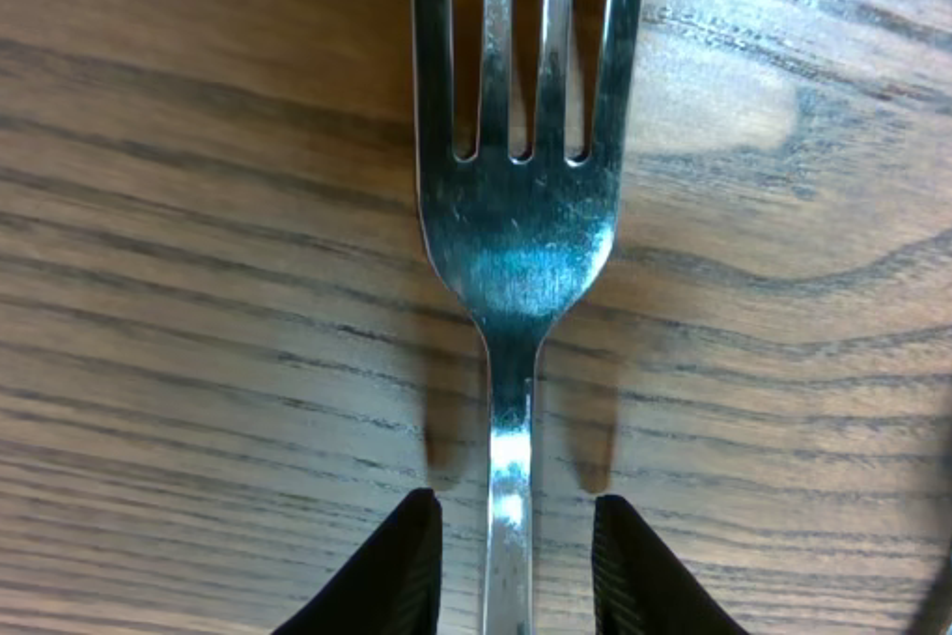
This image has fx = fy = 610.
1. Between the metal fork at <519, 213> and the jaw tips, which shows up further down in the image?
the jaw tips
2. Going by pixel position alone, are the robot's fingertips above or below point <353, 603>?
above
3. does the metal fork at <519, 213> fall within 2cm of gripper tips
nope
